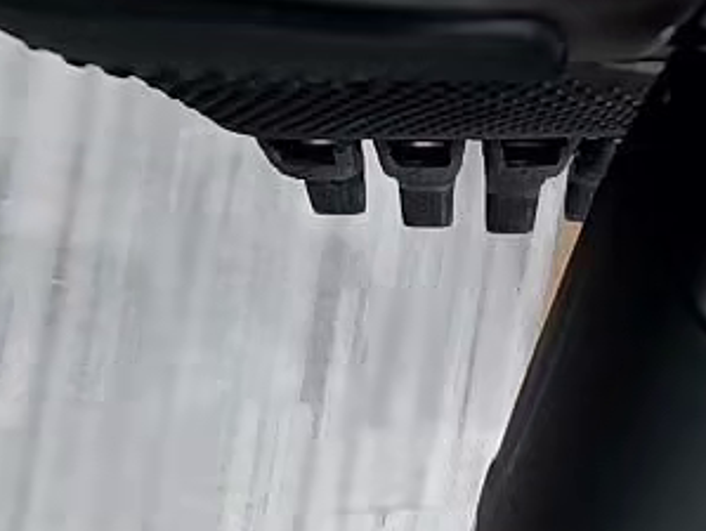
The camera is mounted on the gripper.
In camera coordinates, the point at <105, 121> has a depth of 0.664 metres.
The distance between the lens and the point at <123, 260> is 0.685 metres.
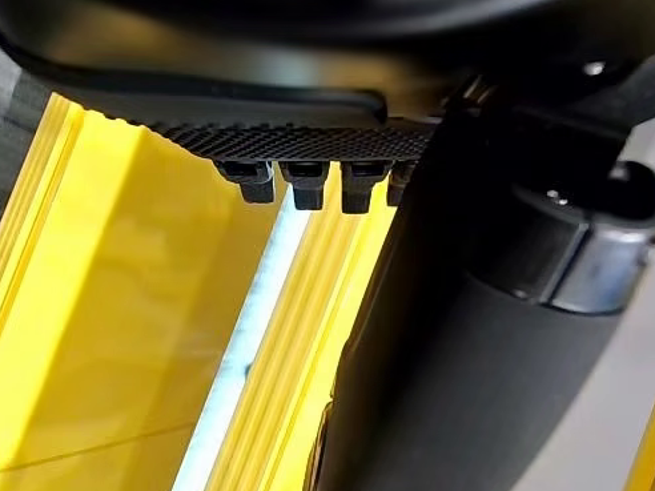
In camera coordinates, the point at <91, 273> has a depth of 0.569 metres.
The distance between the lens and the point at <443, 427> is 0.076 metres.
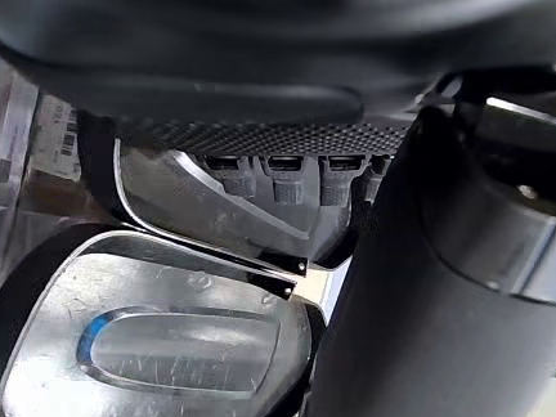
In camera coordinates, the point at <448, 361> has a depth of 0.065 metres.
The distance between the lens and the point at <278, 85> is 0.060 metres.
